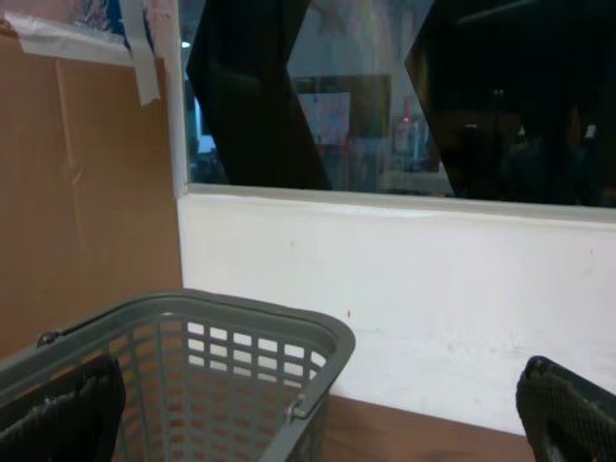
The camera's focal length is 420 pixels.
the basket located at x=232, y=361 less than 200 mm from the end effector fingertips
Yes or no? No.
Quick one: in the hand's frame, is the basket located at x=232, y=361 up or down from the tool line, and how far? Down: 297 mm.
